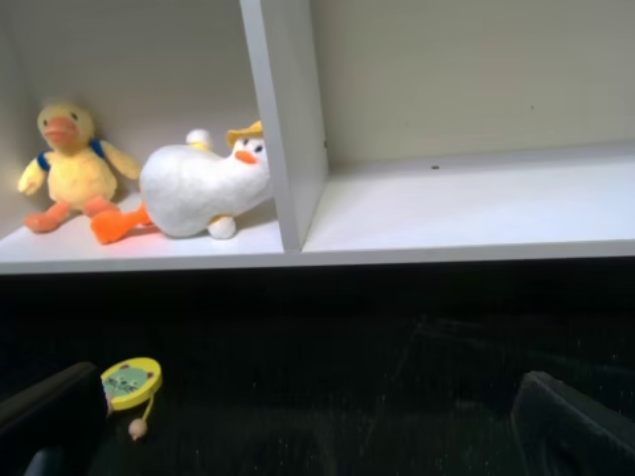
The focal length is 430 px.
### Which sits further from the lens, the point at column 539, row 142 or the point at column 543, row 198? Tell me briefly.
The point at column 539, row 142 is the farther one.

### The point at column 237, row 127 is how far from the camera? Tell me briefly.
It's roughly 45.7 cm from the lens.

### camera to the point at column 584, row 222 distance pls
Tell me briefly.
I'd say 31.1 cm.

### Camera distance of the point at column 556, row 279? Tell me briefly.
About 39.3 cm from the camera.

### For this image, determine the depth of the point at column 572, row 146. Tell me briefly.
It's about 44.9 cm away.

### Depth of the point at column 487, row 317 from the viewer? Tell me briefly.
Its depth is about 36.4 cm.

